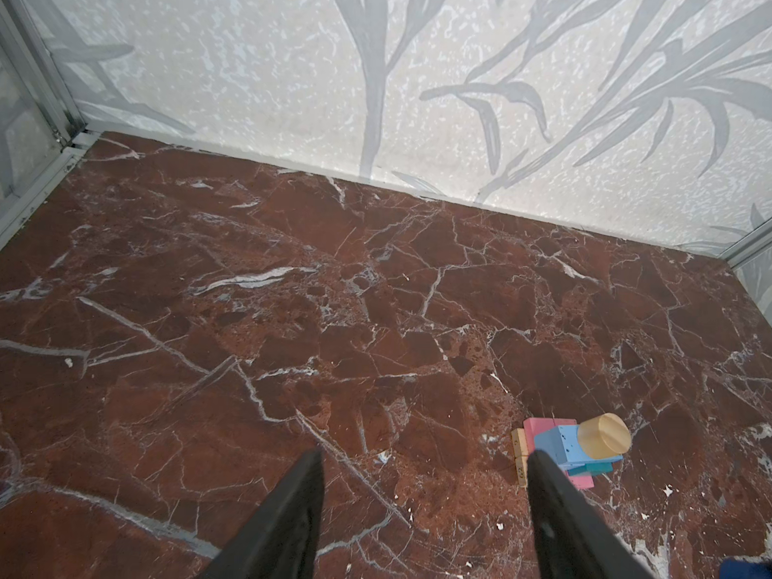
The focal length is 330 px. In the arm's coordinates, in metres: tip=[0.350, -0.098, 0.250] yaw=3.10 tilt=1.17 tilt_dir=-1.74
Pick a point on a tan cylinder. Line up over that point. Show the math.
Tan cylinder: at (604, 436)
Going straight down, the gripper lands at: (342, 538)
Gap right in the picture ~ 0.194 m
Gap up in the picture ~ 0.060 m
Picture right, in the arm's axes = (cos(yaw), sin(yaw)) = (cos(3.10), sin(3.10)) = (-0.999, 0.042)
Picture up, in the arm's axes = (-sin(yaw), cos(yaw)) = (-0.042, -0.999)
Move = gap right * picture right + gap up * picture up = 0.194 * (-0.999, 0.042) + 0.060 * (-0.042, -0.999) = (-0.196, -0.052) m
Goal = tip + move = (0.350, -0.098) + (-0.196, -0.052) = (0.154, -0.150) m
Length of the move = sqrt((-0.196)**2 + (-0.052)**2) = 0.203 m
Lined up to begin with (within 0.02 m)? 0.203 >= 0.02, so no
